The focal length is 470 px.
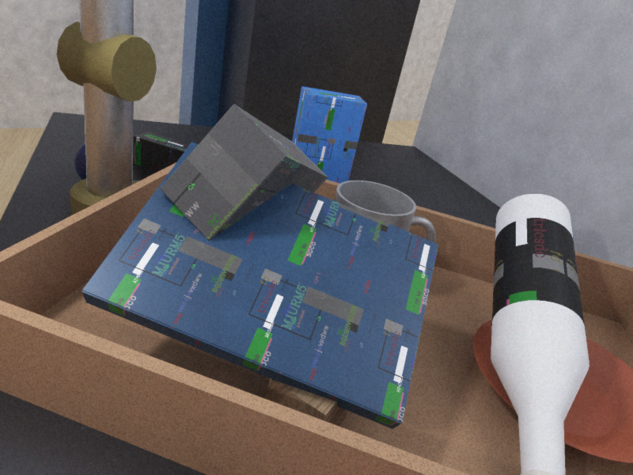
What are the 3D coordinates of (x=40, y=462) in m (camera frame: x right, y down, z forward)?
(-0.178, 0.145, 0.301)

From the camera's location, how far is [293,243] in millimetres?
379

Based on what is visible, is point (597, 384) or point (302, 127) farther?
point (302, 127)

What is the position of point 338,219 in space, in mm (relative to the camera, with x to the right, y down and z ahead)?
(19, -15, 403)

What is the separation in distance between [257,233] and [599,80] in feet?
2.063

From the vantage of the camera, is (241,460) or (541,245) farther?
(541,245)

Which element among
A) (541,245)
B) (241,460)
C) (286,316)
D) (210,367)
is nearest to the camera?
(241,460)

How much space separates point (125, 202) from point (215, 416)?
28.0 cm

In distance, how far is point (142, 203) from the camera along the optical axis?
1.695 feet

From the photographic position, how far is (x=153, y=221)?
1.182 feet

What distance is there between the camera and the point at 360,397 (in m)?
0.322

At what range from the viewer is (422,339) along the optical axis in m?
0.487

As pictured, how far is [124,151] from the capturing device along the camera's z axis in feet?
1.771

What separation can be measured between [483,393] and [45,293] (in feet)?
1.325

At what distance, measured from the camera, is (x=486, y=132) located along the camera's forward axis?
93.7 cm

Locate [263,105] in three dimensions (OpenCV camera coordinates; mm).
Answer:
(-165, -407, 1446)

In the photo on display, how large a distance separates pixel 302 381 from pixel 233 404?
5.7 cm

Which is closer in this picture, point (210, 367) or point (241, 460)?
point (241, 460)

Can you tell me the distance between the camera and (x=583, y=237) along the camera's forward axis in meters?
0.733

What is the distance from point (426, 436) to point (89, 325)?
30.1cm

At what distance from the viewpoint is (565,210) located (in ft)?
1.619

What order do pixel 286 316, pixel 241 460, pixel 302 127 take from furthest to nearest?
pixel 302 127
pixel 286 316
pixel 241 460

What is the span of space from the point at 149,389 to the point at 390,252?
0.213 m
